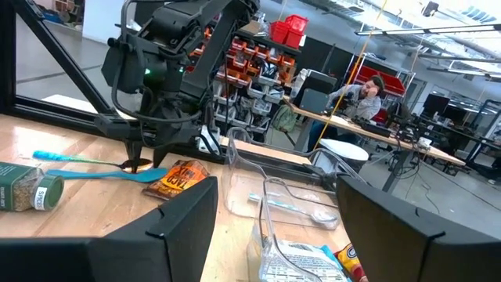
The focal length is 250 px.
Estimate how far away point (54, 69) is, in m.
3.180
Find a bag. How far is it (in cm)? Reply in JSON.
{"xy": [284, 118], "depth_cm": 366.5}
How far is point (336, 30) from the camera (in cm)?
451.5
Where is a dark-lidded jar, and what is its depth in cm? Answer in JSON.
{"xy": [30, 189], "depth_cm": 29.7}
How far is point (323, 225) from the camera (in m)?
0.483
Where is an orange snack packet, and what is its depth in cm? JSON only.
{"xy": [186, 172], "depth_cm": 47.0}
